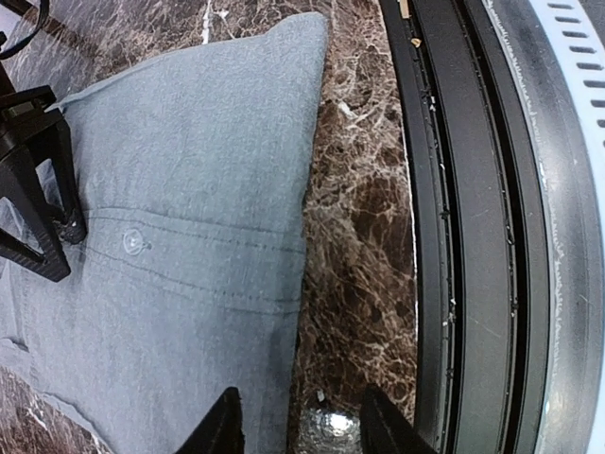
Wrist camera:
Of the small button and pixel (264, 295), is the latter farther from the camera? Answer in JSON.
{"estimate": false}
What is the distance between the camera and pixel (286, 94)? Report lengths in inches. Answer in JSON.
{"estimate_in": 5.8}
